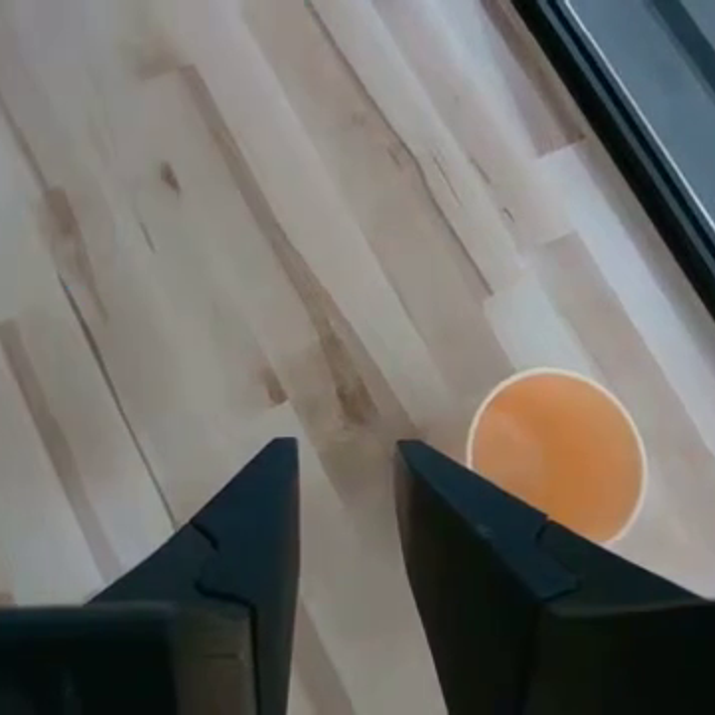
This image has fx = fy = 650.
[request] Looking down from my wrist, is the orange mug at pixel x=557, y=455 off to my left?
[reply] No.
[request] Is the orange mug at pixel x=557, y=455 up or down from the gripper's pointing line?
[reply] Down.
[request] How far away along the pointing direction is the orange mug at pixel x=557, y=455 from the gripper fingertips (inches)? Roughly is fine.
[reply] Approximately 8 inches.
